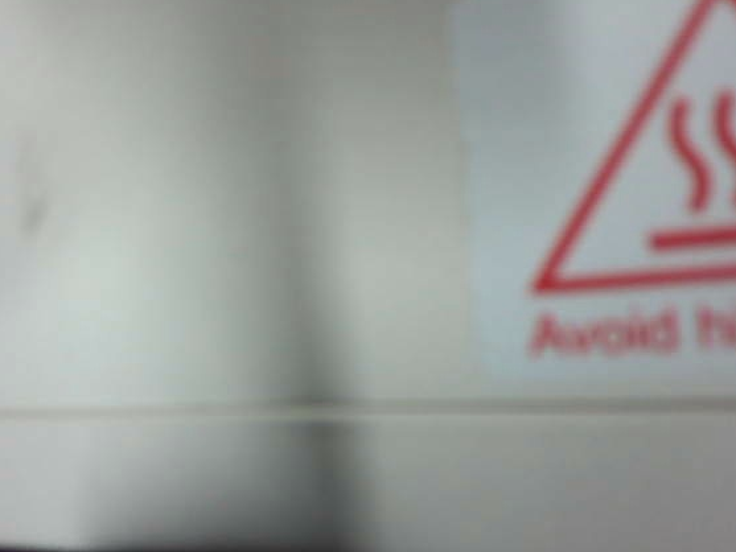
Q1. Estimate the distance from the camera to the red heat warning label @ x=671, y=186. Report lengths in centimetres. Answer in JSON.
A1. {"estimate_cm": 3.8}

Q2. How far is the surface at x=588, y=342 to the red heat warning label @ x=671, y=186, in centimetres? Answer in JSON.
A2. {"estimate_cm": 1.1}

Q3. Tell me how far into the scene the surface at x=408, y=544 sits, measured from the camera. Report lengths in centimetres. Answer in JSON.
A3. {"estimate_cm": 4.7}

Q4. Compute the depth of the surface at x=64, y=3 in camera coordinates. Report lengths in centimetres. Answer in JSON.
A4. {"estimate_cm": 4.7}

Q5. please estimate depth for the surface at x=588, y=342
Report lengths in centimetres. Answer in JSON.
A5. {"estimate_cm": 4.1}

